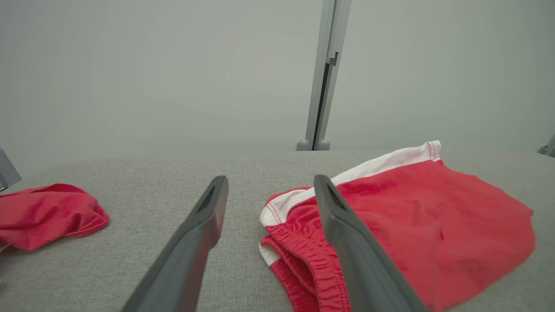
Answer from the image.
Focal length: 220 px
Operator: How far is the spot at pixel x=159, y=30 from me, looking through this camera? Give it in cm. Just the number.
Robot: 53.4
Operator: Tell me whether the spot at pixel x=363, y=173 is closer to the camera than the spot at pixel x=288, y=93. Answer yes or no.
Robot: Yes.
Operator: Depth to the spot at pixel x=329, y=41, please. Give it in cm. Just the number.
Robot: 60.2
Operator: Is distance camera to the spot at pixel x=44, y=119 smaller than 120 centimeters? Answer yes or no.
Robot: Yes.
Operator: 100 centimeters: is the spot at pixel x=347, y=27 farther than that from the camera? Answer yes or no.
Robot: No.
